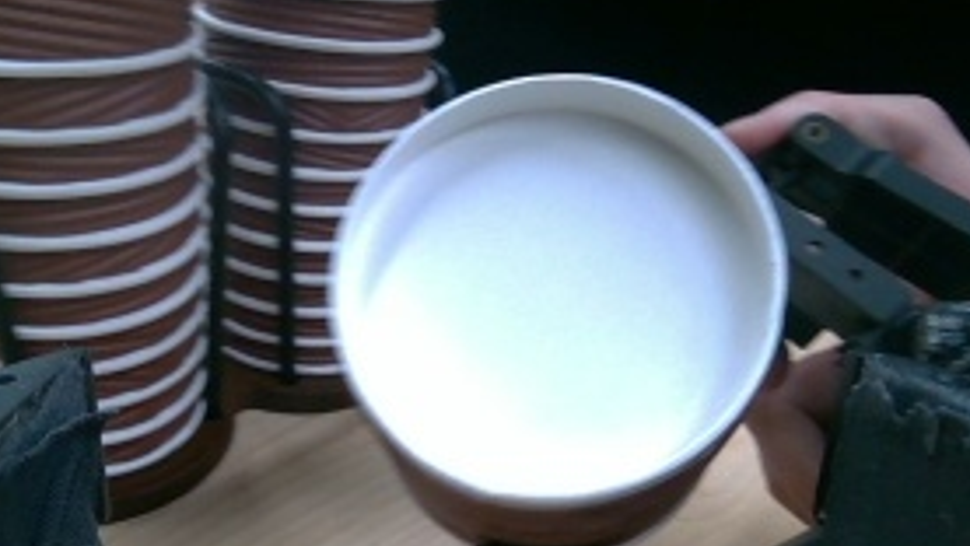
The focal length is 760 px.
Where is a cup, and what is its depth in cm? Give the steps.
Pixel: (558, 285)
Edges: (330, 287), (779, 334)
Size in pixels = √((779 − 330)² + (334 − 287)²) = 451 px
Actual size ≈ 6.6 cm
Depth = focal length × actual size ÷ size in pixels = 760 × 6.6 ÷ 451 = 11.1 cm
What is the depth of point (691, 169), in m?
0.118
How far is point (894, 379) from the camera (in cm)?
8.1
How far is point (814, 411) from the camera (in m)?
0.176
